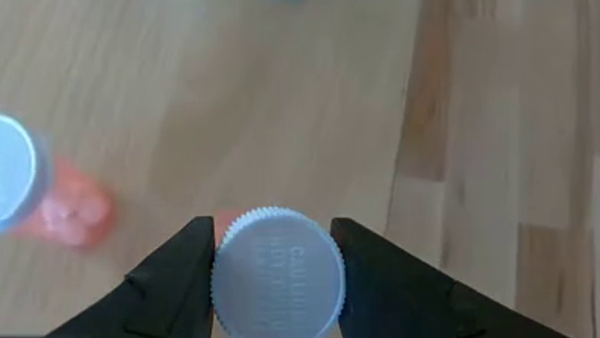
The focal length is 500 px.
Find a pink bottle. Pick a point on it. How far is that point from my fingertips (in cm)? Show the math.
Where the fingertips would meet: pixel (281, 242), depth ~ 11.0 cm
Pink bottle: pixel (0, 189), depth ~ 10.7 cm
Ahead = object depth - fingertip depth = 10.7 - 11.0 = -0.3 cm
Right of the fingertips ~ -6.1 cm
Down from the fingertips ~ -1.2 cm
Distance = sqrt(ahead**2 + right**2 + down**2) = sqrt((-0.3)**2 + (-6.1)**2 + (-1.2)**2) = 6.2 cm
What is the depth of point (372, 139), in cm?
16.7
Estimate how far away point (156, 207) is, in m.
0.165
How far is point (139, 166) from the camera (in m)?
0.170
